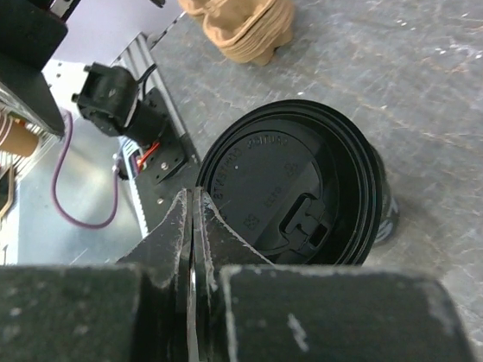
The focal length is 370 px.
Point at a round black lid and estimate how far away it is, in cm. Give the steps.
Position in the image: (291, 185)
Edge pixels: (231, 124), (372, 244)
Apparent span = √((372 − 231)² + (244 − 124)²) = 185 px
True span ≈ 8.1 cm
Depth = focal length × true span ÷ apparent span = 370 × 8.1 ÷ 185 = 16.2 cm
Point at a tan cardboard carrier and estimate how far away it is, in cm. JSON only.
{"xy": [239, 8], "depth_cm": 52.2}
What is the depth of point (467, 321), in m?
0.272
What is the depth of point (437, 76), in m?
0.360
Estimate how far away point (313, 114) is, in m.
0.158
